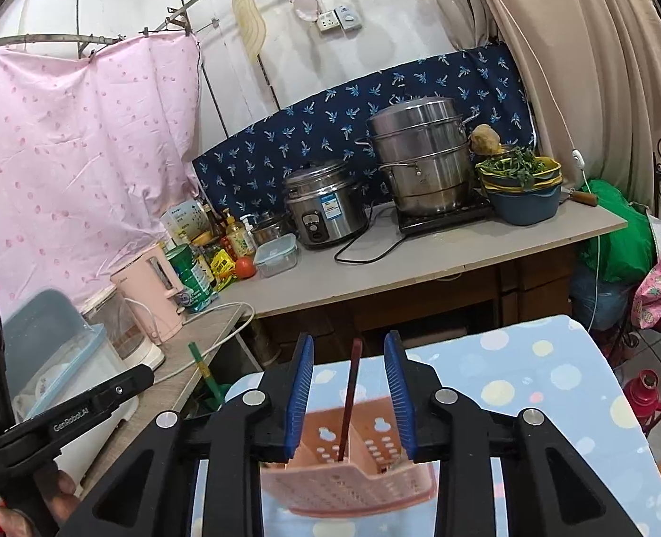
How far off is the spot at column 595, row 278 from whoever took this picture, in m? 0.642
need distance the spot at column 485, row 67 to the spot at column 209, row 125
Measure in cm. 122.5
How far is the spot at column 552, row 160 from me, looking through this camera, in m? 0.589
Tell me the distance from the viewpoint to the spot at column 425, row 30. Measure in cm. 88.3
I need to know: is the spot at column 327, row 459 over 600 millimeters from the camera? No.
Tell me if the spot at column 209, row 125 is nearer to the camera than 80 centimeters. No.
